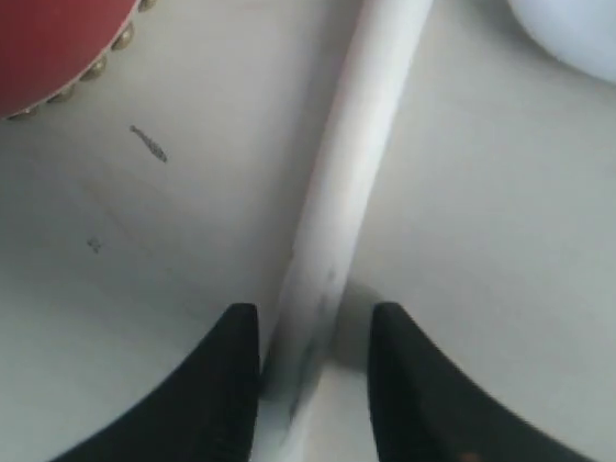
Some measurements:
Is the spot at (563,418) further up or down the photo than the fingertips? down
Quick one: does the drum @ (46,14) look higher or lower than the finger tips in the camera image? higher
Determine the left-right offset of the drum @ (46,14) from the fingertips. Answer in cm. 5.2 to the left
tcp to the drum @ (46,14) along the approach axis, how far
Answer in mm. 10
